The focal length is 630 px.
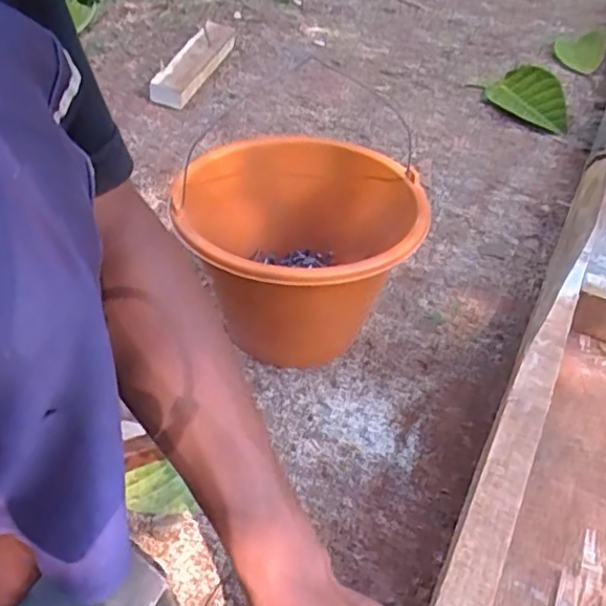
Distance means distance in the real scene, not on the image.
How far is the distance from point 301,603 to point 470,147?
831 mm

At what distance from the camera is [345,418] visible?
632mm

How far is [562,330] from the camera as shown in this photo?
61.0 centimetres

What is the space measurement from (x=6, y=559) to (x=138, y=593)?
93mm

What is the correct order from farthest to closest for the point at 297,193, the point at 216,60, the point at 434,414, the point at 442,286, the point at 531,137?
the point at 216,60 → the point at 531,137 → the point at 442,286 → the point at 297,193 → the point at 434,414

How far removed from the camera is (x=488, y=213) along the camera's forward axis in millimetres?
897

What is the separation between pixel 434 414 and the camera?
2.110 ft

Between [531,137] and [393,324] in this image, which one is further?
[531,137]

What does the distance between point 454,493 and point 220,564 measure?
21.9cm

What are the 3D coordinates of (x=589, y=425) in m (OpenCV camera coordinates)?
(0.271, 0.116, 0.605)

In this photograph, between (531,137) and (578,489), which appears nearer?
(578,489)

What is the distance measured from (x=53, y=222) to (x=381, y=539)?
46.0 cm

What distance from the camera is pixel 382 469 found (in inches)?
23.33

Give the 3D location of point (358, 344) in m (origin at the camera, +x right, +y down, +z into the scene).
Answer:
(0.061, 0.046, 0.702)

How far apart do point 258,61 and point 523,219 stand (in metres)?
0.659

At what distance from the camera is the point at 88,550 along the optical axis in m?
0.324

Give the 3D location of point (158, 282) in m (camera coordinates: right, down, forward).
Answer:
(-0.083, -0.012, 0.360)

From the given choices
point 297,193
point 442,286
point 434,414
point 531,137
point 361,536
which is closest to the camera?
point 361,536

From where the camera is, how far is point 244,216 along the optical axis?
72.4 centimetres

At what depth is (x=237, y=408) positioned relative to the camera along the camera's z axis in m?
0.378

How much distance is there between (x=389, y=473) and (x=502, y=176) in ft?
1.835

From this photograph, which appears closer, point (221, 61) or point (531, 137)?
point (531, 137)

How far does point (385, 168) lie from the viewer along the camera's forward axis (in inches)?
26.38
